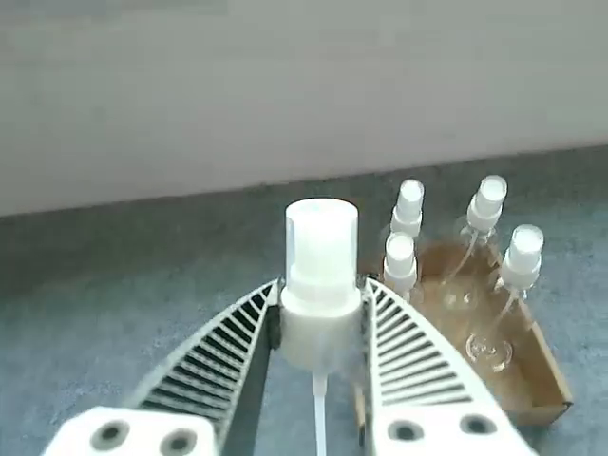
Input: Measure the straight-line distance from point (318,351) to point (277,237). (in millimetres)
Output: 363
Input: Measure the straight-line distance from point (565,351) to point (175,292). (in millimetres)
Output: 367
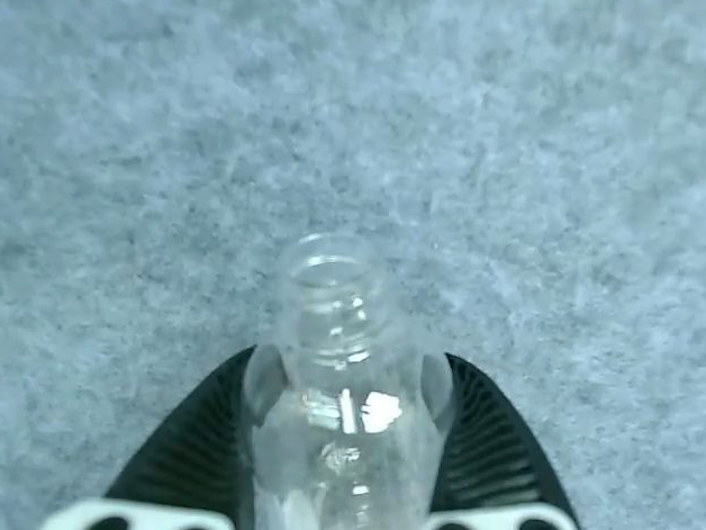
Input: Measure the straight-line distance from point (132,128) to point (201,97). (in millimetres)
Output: 18
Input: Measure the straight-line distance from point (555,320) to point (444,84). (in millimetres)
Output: 64
